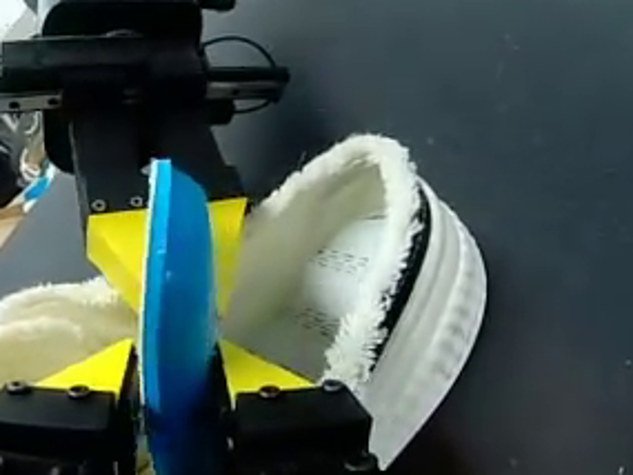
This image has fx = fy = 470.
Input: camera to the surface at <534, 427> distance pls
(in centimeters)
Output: Approx. 11.6 centimeters.
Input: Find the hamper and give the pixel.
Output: Can't see any hamper.
